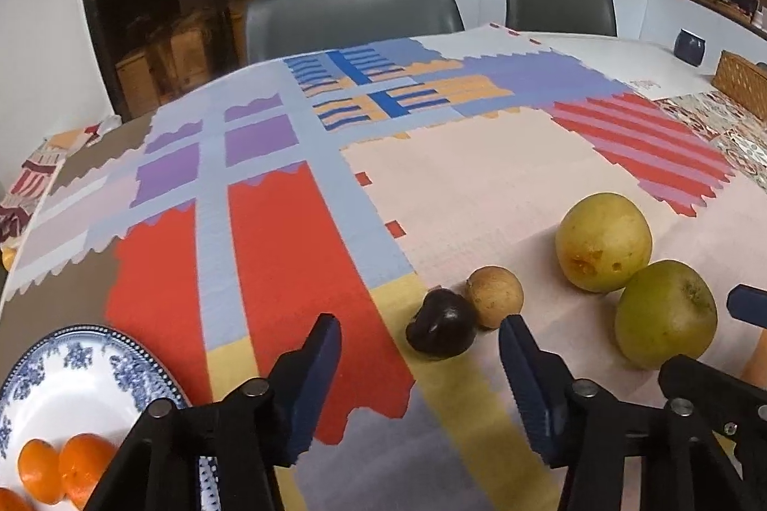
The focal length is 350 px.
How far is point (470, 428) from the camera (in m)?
0.118
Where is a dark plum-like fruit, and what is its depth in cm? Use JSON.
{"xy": [441, 324], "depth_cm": 12.8}
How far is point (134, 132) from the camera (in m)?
0.295
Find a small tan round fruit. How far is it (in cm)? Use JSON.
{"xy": [495, 296], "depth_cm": 13.6}
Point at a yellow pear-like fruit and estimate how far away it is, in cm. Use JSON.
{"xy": [603, 242], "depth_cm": 13.6}
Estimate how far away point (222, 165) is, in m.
0.236
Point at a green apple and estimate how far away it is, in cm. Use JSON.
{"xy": [665, 313], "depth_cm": 10.7}
